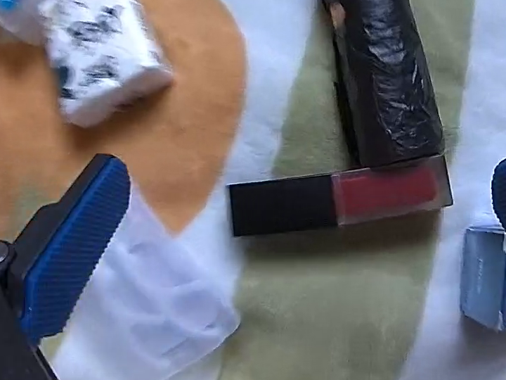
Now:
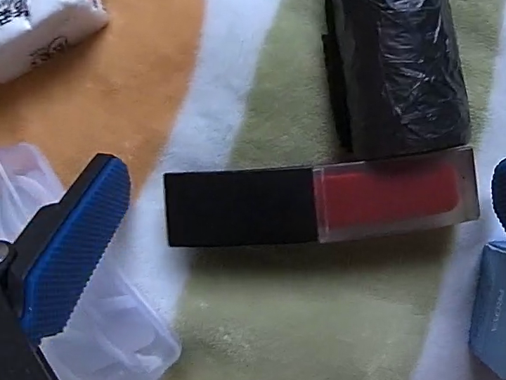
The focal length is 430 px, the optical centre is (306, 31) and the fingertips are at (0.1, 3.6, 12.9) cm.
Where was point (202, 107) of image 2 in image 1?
[248, 138]
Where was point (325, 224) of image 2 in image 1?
[342, 214]
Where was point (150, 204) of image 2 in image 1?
[213, 210]
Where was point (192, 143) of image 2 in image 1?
[243, 164]
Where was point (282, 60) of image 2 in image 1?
[305, 101]
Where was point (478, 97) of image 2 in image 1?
[451, 119]
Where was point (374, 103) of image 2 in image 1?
[372, 127]
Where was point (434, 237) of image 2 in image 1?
[424, 222]
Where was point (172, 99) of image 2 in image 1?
[226, 134]
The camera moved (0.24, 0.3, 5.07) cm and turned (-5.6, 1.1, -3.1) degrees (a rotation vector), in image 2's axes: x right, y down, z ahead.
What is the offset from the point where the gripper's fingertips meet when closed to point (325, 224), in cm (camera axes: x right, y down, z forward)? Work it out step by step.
Same point in image 1: (342, 214)
Lens distortion: noticeable, but triangulation still works here
Corrected for the turn = (342, 214) rotated by (5.6, -1.1, 3.1) degrees = (324, 167)
Parallax in y = 167 - 224 = -57 px
Pixels from centre = 167 - 31 = 136 px
Depth = (focal length * move down - pixels from centre * move ahead) / parallax = (430 * 0.3 - 136 * 5.07) / (-57) = (129 - 689.52) / (-57) = -560.52 / (-57) = 9.8 cm
Right of the camera ≈ 0.5 cm
Down from the camera ≈ 4.8 cm
Offset = (right, down, depth) - fingertips = (0.5, 4.8, 9.8) - (0.1, 3.6, 12.9) = (0.4, 1.2, -3.1) cm
Between the fingers? maybe
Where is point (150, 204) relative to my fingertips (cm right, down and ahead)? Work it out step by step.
Same point in image 1: (213, 210)
Lens distortion: too large to triangulate
Depth by eye ≈ 11.4 cm
Right of the camera ≈ -4.6 cm
Down from the camera ≈ 5.1 cm
Offset = (right, down, depth) - fingertips = (-4.6, 5.1, 11.4) - (0.1, 3.6, 12.9) = (-4.7, 1.5, -1.5) cm
Between the fingers? maybe
